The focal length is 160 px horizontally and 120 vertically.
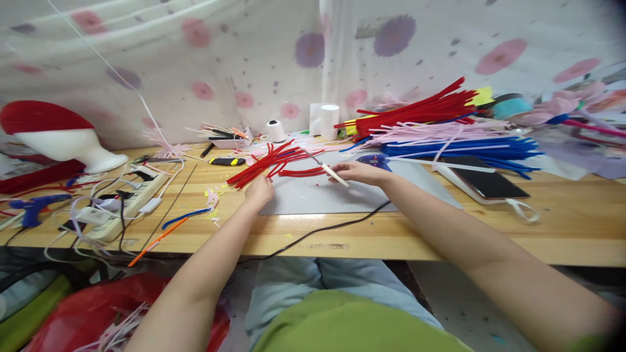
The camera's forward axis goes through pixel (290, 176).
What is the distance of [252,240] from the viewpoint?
340 millimetres

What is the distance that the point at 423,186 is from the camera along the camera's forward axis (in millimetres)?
394

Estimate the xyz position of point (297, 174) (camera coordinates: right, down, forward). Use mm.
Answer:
(22, -7, 479)

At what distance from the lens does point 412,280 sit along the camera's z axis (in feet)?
1.424

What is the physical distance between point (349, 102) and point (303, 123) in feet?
0.618

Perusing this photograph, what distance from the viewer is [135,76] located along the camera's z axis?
50.9cm

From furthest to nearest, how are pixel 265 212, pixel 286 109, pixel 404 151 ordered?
pixel 286 109
pixel 404 151
pixel 265 212

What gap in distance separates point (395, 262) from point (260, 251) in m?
0.427

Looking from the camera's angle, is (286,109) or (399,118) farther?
(286,109)

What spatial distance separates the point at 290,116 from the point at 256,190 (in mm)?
451

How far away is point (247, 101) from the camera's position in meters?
0.570

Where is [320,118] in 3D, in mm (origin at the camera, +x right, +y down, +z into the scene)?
(112, -283, 580)

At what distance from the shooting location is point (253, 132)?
690 millimetres

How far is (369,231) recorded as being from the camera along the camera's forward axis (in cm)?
32.2

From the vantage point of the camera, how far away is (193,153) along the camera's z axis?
68.2cm

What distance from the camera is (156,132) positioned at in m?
0.615

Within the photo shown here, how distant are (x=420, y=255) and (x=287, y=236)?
24.9 cm

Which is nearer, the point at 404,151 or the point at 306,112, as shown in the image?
the point at 404,151

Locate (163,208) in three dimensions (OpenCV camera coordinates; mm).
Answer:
(-379, 127, 462)

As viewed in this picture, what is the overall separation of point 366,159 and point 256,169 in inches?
13.06

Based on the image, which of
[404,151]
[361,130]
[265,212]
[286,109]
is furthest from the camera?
[286,109]

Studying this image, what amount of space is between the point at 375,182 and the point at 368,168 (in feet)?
0.128

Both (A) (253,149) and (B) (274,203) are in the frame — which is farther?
(A) (253,149)
